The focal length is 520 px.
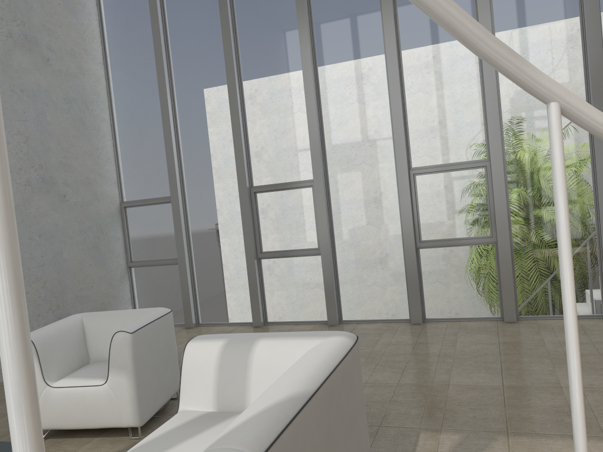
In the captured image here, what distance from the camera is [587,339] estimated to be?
437 centimetres

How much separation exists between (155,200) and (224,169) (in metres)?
1.03

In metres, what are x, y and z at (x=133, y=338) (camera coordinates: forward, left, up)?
(3.27, 1.05, -0.71)

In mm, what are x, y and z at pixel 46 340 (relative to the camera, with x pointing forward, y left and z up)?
(3462, 1688, -759)

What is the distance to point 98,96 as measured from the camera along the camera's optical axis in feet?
21.1

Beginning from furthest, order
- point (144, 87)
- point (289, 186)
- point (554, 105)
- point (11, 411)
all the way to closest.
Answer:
point (144, 87) > point (289, 186) > point (554, 105) > point (11, 411)

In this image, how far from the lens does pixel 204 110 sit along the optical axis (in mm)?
6214

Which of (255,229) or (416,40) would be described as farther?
(255,229)

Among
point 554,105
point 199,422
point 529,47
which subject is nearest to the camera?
point 554,105

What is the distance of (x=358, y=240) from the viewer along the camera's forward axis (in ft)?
18.7

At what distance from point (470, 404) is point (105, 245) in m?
4.68

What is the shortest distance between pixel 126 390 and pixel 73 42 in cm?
455

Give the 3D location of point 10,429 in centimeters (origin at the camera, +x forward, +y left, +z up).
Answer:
(30, 17, -12)

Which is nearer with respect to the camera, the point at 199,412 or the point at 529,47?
the point at 199,412

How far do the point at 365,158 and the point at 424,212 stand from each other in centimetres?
86

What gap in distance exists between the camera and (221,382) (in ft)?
8.71

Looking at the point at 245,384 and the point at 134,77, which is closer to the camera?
the point at 245,384

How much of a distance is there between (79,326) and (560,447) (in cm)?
319

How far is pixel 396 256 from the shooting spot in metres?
5.59

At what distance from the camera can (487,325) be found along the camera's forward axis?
5.11m

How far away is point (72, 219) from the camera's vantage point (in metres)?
5.87

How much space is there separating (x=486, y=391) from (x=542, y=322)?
187cm

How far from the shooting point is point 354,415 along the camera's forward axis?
240cm
